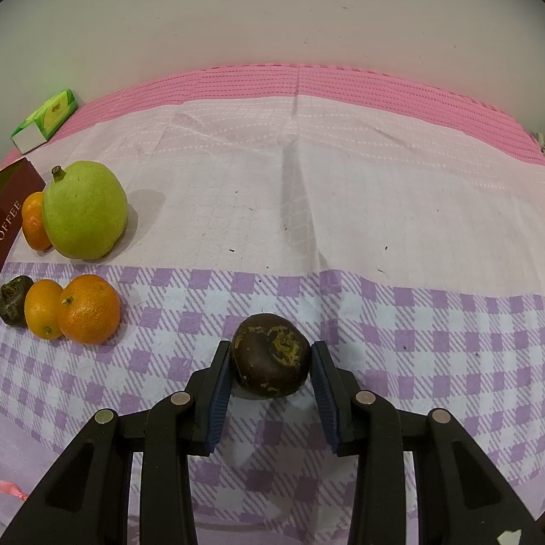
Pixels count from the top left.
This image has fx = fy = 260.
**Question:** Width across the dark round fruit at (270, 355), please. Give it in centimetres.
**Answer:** 3.4cm

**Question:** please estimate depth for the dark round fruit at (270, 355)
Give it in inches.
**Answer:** 4.0in

